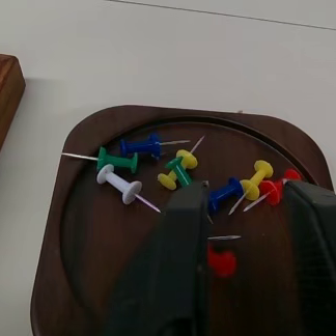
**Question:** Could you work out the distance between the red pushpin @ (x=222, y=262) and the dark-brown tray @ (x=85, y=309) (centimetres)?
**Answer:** 4.4

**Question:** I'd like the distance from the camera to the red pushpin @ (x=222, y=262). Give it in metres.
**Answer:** 0.130

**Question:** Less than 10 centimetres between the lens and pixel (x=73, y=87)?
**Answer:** nope

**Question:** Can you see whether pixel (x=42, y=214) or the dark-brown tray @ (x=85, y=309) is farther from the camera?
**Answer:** pixel (x=42, y=214)

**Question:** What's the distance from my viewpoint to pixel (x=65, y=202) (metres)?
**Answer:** 0.136

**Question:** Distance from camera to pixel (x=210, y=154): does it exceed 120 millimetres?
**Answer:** yep

